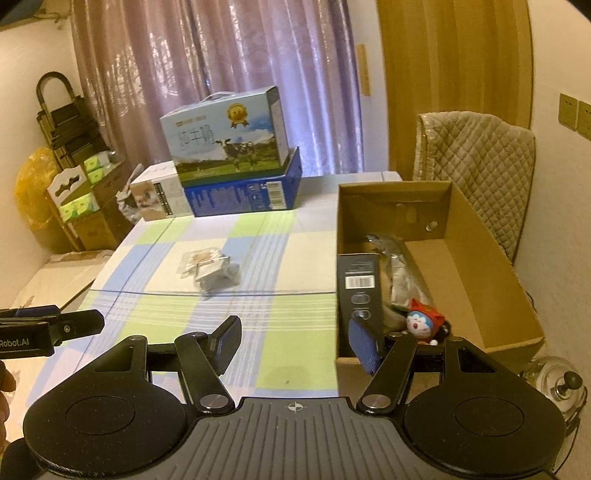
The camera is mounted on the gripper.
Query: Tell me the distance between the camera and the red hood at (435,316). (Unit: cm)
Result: 30.0
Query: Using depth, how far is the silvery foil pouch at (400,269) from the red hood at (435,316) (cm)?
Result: 10.3
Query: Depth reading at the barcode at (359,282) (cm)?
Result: 27.3
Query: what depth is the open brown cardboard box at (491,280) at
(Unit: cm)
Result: 30.1
